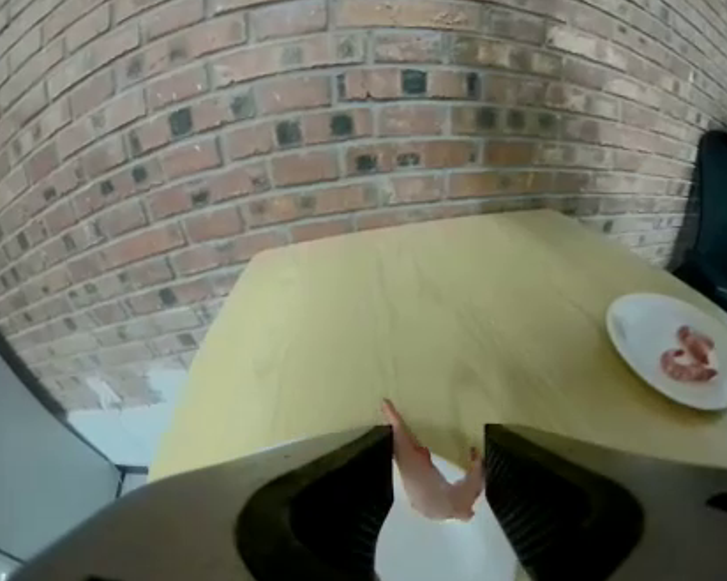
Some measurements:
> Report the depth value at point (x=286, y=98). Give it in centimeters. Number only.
37.1
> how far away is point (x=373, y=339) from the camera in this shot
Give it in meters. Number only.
0.248
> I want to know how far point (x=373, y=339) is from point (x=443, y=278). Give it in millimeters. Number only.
126
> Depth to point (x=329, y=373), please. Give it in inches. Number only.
8.8
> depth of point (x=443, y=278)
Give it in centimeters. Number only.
31.3
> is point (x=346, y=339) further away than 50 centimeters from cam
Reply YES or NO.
NO.
